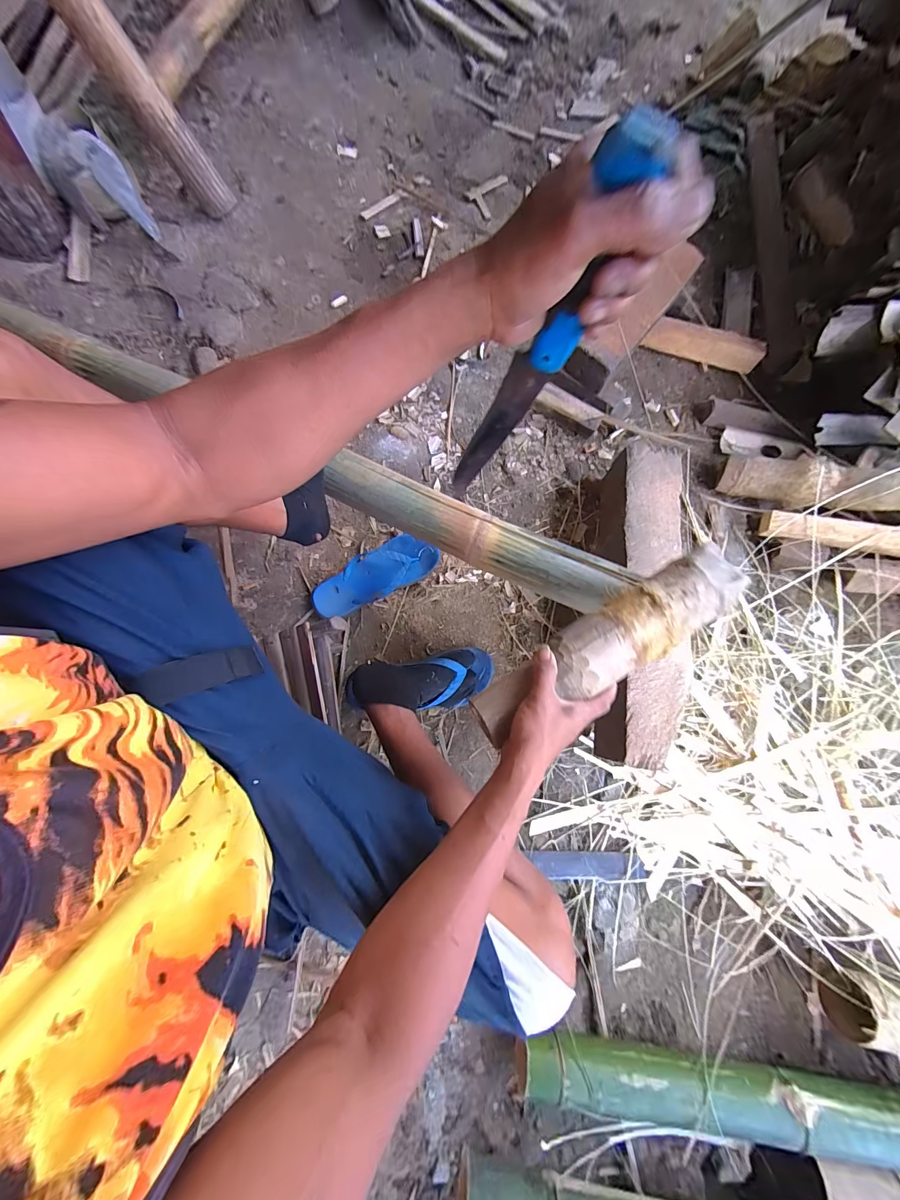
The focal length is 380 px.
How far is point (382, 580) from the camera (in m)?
0.75
